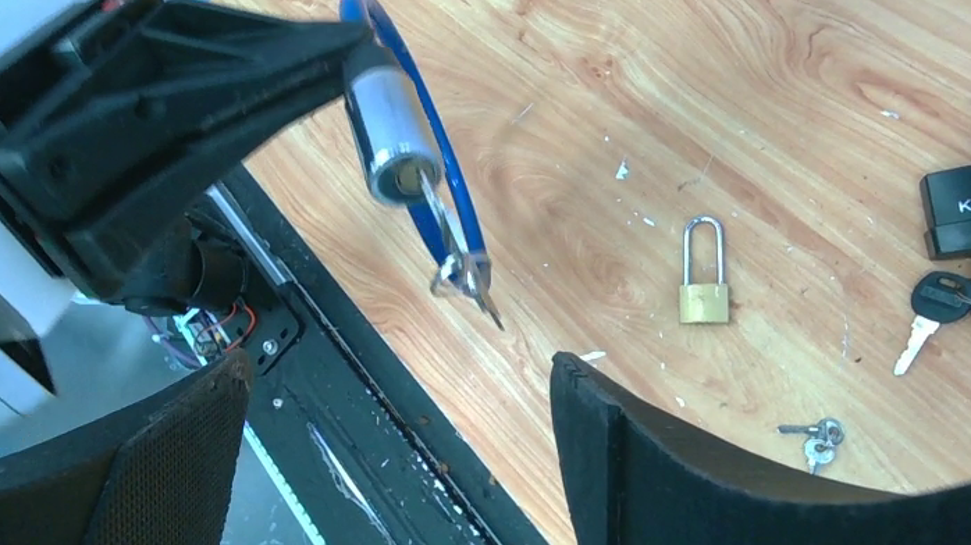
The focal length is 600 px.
Suppose the picture is reflected across a vertical line. Would the small brass padlock at 703,295 then sit to the left or right of the key at 941,295?

Right

If the small brass padlock at 703,295 drifted to the left in the image, would it gain clearance from the black padlock at 970,193?

Yes

In a NumPy image array indexed as img[row, col] with row 0 at the top, is the row index of the small brass padlock at 703,295 smaller than that of the black padlock at 970,193?

No

Panning which way, right or left, would bring the key at 941,295 through the centre of the view before it exits?

Right

